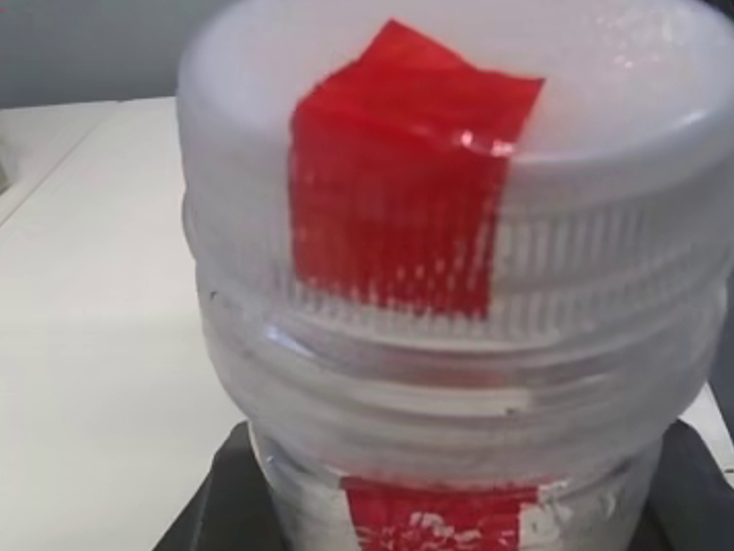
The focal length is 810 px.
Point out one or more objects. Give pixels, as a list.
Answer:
- cap (469, 134)

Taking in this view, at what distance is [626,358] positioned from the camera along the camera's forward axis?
54mm

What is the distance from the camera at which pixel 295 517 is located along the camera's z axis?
2.40 inches

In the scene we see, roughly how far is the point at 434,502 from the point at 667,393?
18 millimetres

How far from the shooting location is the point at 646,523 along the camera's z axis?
2.44 inches

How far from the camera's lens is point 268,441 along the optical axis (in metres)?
0.060

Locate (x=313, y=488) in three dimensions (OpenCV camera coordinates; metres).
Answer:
(-0.004, 0.016, 0.058)

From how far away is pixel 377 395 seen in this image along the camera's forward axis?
5.2 centimetres

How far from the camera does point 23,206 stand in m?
0.543

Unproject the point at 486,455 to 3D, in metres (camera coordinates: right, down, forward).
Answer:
(0.008, 0.012, 0.053)

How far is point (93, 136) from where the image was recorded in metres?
0.645

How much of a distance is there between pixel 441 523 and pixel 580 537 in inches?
0.46

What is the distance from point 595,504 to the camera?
58 millimetres

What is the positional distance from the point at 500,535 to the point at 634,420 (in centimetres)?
1.2
